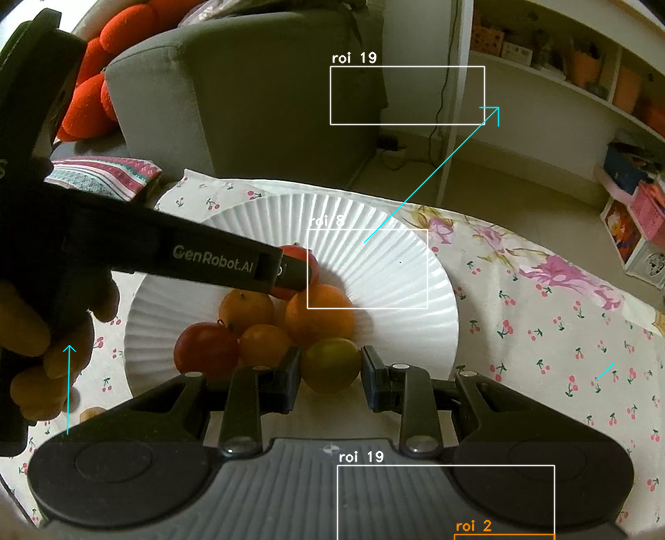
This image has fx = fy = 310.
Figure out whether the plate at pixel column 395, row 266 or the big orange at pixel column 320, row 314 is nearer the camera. the big orange
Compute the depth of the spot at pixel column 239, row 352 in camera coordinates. 16.6 cm
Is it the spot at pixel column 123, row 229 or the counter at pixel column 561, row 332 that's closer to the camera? the spot at pixel column 123, row 229
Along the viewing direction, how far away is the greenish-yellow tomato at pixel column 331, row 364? 13.3 cm
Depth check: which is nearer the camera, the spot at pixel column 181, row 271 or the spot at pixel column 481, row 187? the spot at pixel column 181, row 271
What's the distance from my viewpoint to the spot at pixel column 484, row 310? 22.0 cm
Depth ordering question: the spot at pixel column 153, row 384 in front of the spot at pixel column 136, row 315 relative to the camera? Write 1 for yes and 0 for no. 1
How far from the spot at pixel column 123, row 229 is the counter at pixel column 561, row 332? 28.8 cm
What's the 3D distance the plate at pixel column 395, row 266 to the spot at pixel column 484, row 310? 8.3 cm
